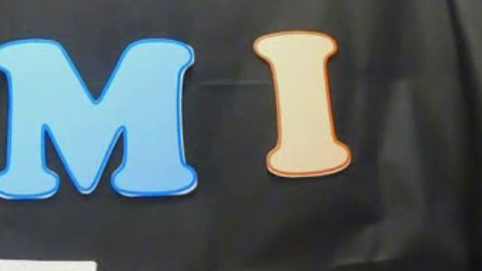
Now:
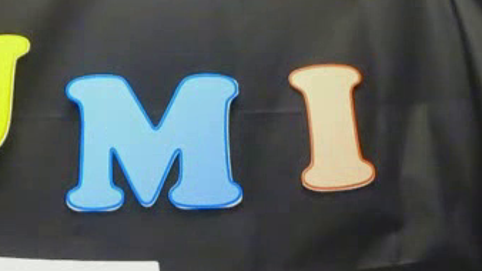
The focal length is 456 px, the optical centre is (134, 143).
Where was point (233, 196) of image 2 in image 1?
[186, 181]
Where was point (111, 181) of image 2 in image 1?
[44, 164]
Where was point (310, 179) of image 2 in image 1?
[275, 162]
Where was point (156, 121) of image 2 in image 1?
[96, 94]
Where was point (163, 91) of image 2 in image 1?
[105, 59]
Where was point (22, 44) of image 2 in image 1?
out of view
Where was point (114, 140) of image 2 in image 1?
[47, 115]
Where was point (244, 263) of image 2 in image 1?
[199, 259]
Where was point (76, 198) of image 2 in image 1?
[4, 184]
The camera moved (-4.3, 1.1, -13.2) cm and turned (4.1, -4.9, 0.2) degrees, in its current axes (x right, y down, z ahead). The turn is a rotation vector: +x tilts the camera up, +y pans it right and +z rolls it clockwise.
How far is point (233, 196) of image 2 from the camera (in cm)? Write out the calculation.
Match in image 1: (186, 181)
Lens distortion: too large to triangulate
Estimated depth ≈ 88.3 cm
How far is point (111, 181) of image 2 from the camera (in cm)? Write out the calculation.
Match in image 1: (44, 164)
Lens distortion: too large to triangulate
Estimated depth ≈ 88.2 cm
